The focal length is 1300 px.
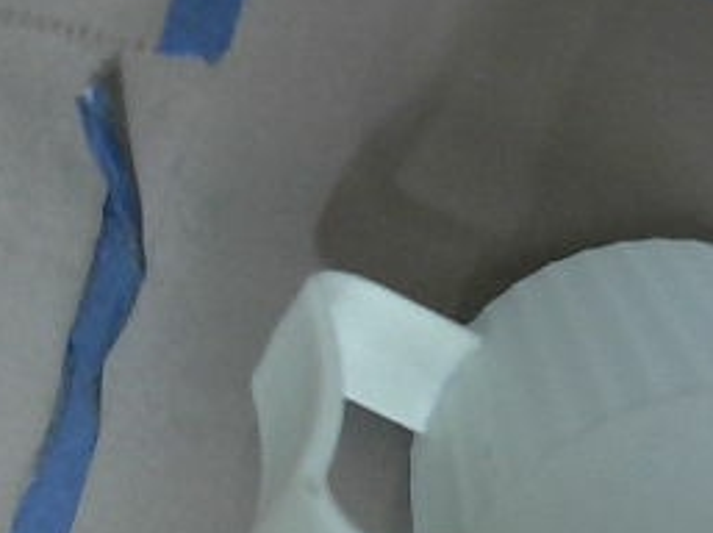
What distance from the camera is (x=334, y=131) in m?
0.202

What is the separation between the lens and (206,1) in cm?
19.2

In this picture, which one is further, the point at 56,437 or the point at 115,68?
the point at 56,437

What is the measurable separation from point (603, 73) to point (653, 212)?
0.084 ft

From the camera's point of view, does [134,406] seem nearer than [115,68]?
No

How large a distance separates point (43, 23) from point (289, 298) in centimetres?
5.9

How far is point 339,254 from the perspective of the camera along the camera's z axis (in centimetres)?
21.2

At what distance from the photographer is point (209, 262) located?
0.213m

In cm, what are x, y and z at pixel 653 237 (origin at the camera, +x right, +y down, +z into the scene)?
(4.8, -0.5, 20.9)

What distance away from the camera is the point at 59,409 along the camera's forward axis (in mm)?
226

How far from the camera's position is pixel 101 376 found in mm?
223

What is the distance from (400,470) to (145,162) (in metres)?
0.071

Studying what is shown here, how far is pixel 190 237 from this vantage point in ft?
0.693

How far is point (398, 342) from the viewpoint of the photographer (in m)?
0.201

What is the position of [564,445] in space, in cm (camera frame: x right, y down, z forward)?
(2.6, 2.3, 16.3)

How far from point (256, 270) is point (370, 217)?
0.021 metres

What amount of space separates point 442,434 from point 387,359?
16 mm

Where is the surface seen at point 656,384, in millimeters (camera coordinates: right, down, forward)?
(38, 15, 166)

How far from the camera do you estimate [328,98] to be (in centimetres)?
19.9

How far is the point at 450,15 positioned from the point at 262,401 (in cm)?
6.5
